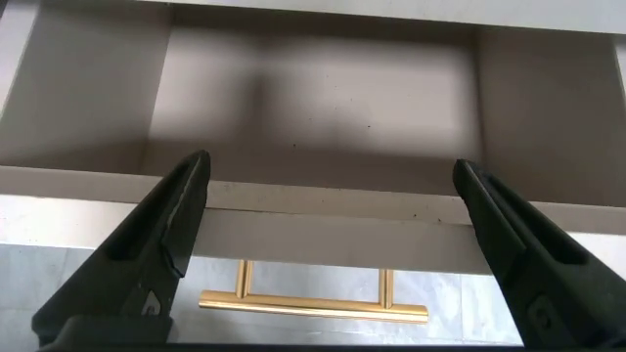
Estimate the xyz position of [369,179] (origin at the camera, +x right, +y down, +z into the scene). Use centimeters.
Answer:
(5.1, 0.4, 28.4)

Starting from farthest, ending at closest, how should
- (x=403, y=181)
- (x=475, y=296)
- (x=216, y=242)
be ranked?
(x=475, y=296) > (x=403, y=181) > (x=216, y=242)

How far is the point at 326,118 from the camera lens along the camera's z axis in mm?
299

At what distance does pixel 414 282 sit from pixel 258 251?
54.4 cm

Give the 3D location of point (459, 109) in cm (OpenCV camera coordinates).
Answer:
(14.1, -6.3, 30.4)

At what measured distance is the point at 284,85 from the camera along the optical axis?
0.31 m

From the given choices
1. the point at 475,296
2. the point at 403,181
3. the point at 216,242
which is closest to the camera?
the point at 216,242

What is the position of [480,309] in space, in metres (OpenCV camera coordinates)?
(0.316, 0.250, 0.591)

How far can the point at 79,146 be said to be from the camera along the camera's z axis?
220 millimetres

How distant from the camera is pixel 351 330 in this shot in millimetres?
589

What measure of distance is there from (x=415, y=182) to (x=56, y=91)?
27.2 cm

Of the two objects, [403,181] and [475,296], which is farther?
[475,296]

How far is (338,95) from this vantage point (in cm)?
30.5

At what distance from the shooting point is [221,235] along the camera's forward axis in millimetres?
138

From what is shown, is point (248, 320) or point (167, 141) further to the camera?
point (248, 320)

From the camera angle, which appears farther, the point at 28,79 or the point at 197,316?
the point at 197,316

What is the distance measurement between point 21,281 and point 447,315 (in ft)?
2.70

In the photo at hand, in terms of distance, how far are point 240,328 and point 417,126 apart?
500 millimetres

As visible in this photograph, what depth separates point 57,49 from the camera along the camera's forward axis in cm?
19.6

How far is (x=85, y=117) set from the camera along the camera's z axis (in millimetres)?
224

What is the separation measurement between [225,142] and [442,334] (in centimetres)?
53.8

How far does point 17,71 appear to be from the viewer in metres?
0.18

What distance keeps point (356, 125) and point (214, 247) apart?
0.20 metres
